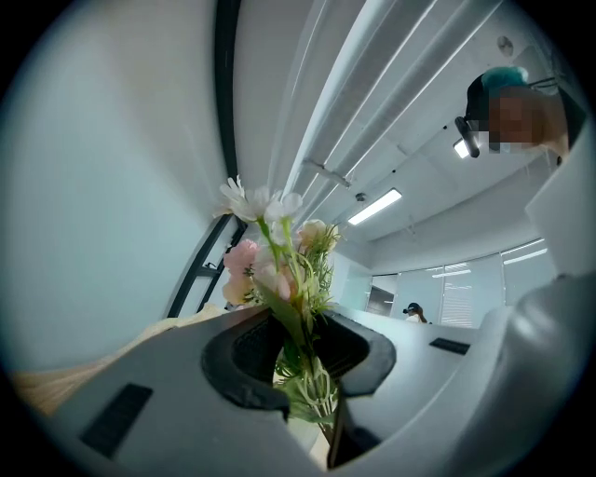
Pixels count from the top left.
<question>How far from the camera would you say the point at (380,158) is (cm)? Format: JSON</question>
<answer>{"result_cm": 196.6}</answer>
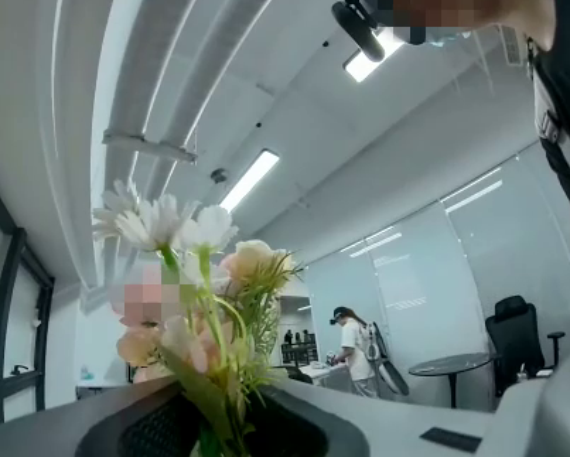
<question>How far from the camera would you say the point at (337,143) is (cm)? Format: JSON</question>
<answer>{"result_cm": 304.4}</answer>
